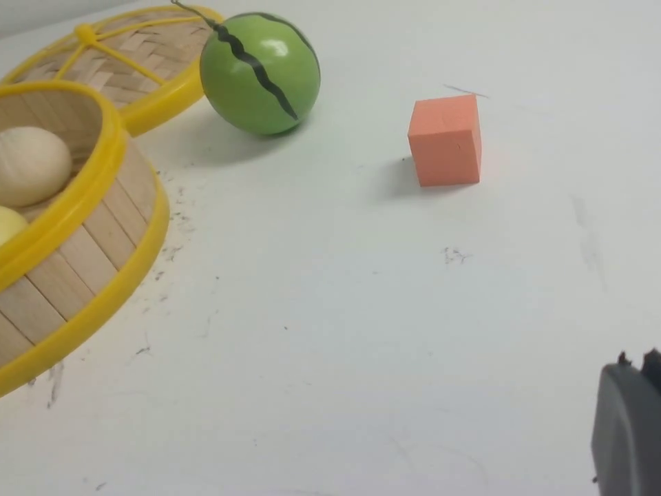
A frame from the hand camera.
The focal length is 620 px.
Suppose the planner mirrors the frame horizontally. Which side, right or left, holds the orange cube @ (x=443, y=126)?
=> left
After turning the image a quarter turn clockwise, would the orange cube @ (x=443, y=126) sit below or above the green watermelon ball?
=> below
